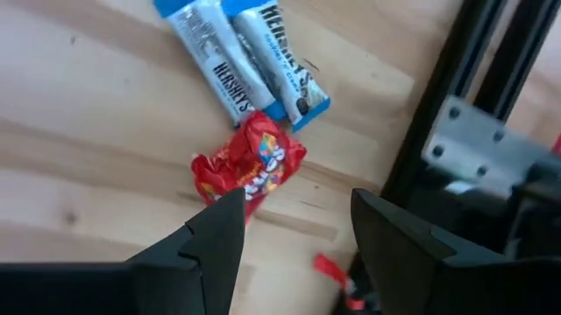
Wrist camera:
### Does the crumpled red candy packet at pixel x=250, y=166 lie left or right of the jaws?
left

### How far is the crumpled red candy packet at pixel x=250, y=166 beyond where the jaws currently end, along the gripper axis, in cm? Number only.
6

